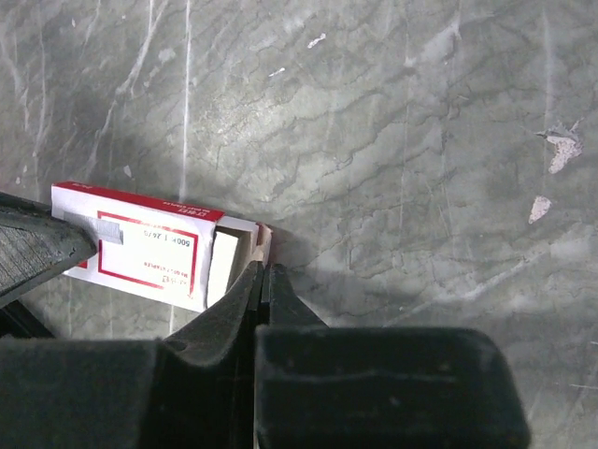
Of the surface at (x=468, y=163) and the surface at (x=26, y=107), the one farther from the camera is the surface at (x=26, y=107).
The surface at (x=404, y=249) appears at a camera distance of 13.0 cm.
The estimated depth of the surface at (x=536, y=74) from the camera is 10.7 cm.
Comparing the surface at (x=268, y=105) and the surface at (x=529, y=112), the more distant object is the surface at (x=268, y=105).
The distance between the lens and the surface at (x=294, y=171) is 14.3 cm.
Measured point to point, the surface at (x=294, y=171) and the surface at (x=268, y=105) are 2.6 cm apart.
